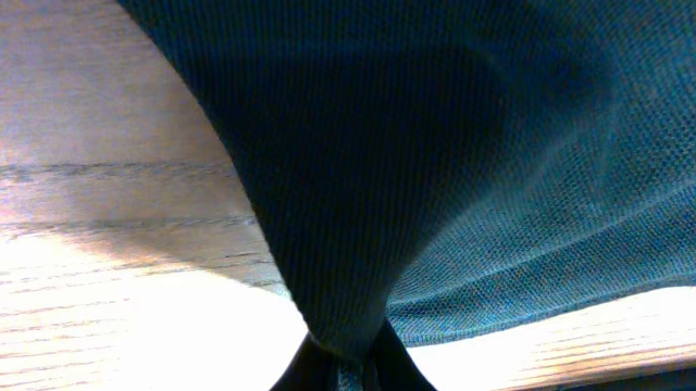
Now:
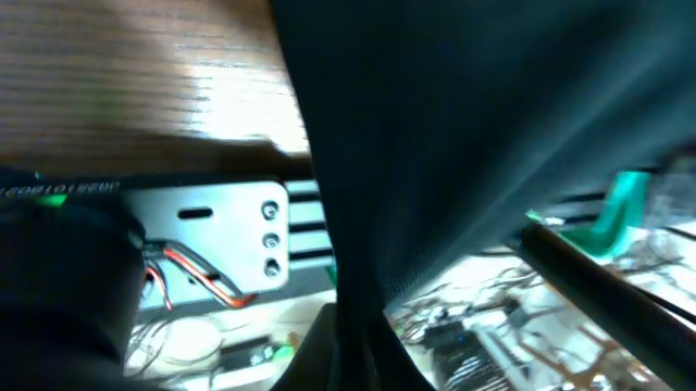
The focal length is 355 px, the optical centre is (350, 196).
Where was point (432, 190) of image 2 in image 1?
out of view
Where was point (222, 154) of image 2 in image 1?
out of view
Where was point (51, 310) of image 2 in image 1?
on the gripper
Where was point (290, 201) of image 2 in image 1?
out of view
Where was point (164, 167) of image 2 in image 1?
out of view
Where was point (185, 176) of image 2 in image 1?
out of view
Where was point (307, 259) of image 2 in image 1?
out of view
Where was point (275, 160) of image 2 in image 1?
out of view
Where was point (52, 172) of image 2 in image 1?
out of view
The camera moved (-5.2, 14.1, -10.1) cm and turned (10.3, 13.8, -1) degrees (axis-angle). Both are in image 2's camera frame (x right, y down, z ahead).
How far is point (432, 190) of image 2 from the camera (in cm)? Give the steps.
In image 1: out of view, so can't triangulate
Depth ≈ 21.3 cm
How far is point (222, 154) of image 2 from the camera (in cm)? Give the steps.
In image 1: out of view, so can't triangulate
Depth ≈ 19.1 cm
